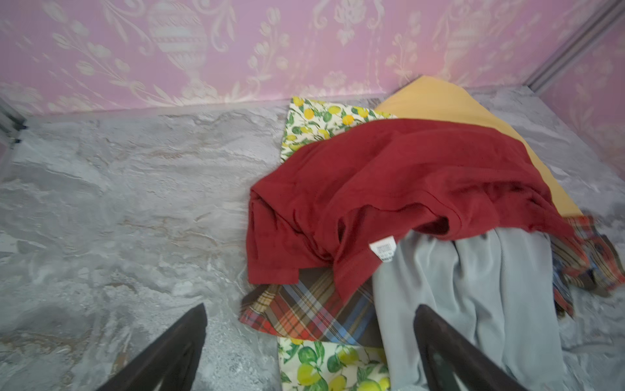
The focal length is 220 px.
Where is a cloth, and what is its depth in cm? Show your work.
Location: (480, 279)
Endpoints: (377, 315), (553, 307)
Size in pixels = sqrt((553 - 377)^2 + (315 - 307)^2) = 176 px
Actual size: about 20.4 cm
Depth = focal length * actual size / size in pixels = 220 * 20.4 / 176 = 25.5 cm
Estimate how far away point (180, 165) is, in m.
0.363
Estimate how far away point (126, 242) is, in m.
0.296
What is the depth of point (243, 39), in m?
0.376
